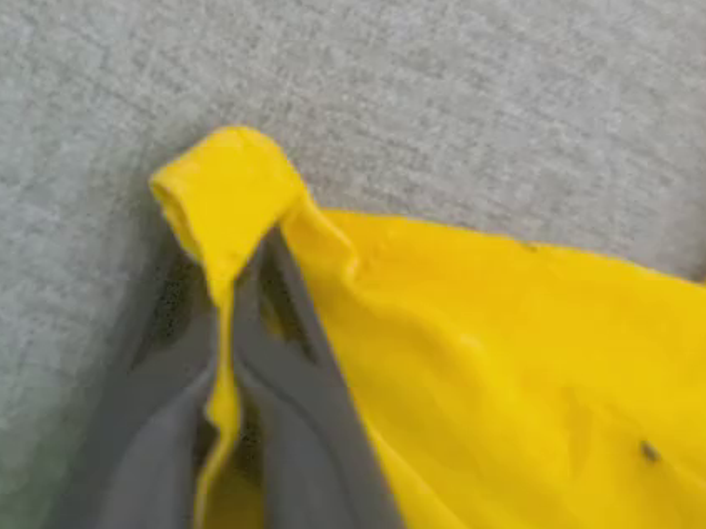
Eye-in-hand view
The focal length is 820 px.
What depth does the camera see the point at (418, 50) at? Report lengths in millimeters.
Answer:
104 millimeters
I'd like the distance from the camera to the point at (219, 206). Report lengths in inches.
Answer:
3.4 inches
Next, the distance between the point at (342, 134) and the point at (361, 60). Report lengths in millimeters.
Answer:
10 millimeters
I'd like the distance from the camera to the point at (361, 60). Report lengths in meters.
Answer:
0.099 meters
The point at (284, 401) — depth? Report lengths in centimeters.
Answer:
7.8 centimeters
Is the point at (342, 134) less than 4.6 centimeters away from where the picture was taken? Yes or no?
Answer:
No
